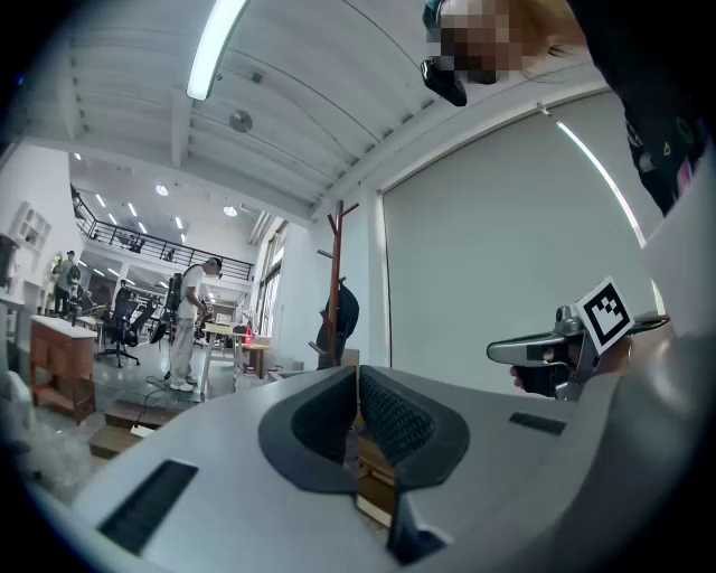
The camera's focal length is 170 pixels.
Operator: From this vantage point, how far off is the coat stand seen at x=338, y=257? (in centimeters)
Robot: roughly 71.3cm
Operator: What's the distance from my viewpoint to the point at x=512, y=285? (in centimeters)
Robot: roughly 81.2cm
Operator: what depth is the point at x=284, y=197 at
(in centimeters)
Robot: roughly 223.7cm
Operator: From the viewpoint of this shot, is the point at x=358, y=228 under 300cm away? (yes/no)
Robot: yes
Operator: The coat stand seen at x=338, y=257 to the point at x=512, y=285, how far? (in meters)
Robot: roughly 1.036m
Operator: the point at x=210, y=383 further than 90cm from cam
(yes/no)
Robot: yes
